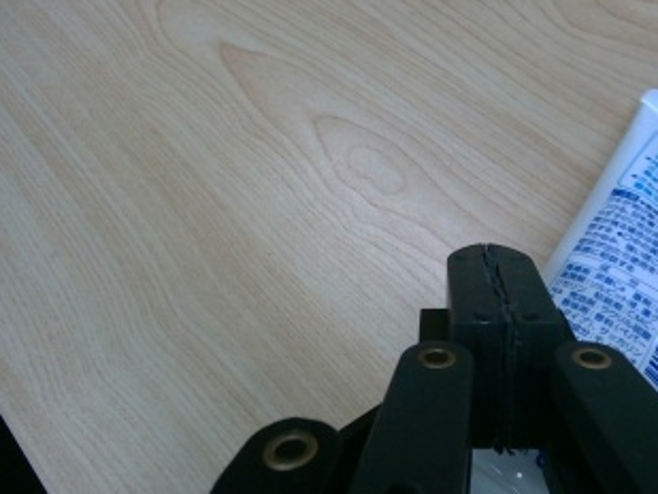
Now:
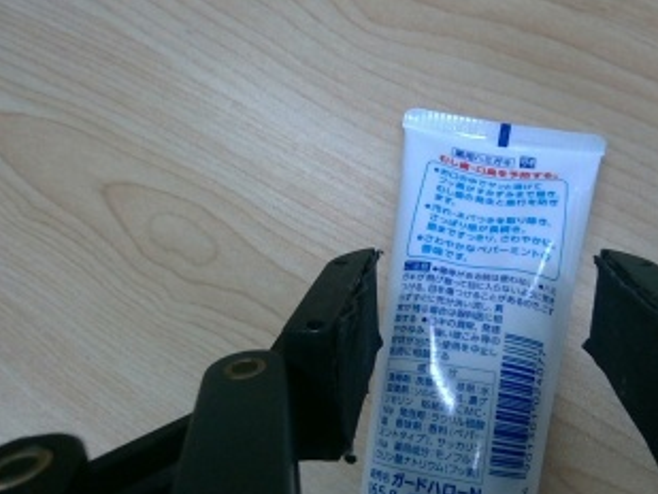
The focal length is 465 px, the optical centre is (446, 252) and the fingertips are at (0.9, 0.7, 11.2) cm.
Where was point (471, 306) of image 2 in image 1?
out of view
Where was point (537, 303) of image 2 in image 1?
out of view
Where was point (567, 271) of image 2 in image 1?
out of view
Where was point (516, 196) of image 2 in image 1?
out of view
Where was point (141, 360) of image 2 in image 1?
[316, 266]
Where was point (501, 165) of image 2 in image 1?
out of view
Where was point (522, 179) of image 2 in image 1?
out of view
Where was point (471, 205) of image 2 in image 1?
out of view
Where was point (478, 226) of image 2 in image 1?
out of view
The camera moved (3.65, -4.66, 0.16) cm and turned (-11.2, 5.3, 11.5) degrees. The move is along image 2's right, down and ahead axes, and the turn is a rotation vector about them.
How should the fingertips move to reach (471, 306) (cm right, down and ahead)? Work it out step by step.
In image 1: out of view, so can't triangulate
Estimated depth ≈ 11.6 cm
Right of the camera = (x − centre x) × depth ÷ focal length = (471 − 446) × 11.6 ÷ 465 = 0.6 cm
Down from the camera = (y − centre y) × depth ÷ focal length = (306 − 252) × 11.6 ÷ 465 = 1.3 cm
Offset = (right, down, depth) − fingertips = (0.6, 1.3, 11.6) − (0.9, 0.7, 11.2) = (-0.3, 0.6, 0.4) cm
Would the fingertips close on that exact spot? yes
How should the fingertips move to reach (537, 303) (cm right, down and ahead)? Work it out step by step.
In image 1: out of view, so can't triangulate
Estimated depth ≈ 12.1 cm
Right of the camera = (x − centre x) × depth ÷ focal length = (537 − 446) × 12.1 ÷ 465 = 2.4 cm
Down from the camera = (y − centre y) × depth ÷ focal length = (303 − 252) × 12.1 ÷ 465 = 1.3 cm
Offset = (right, down, depth) − fingertips = (2.4, 1.3, 12.1) − (0.9, 0.7, 11.2) = (1.5, 0.6, 0.9) cm
Would the fingertips close on that exact spot? maybe
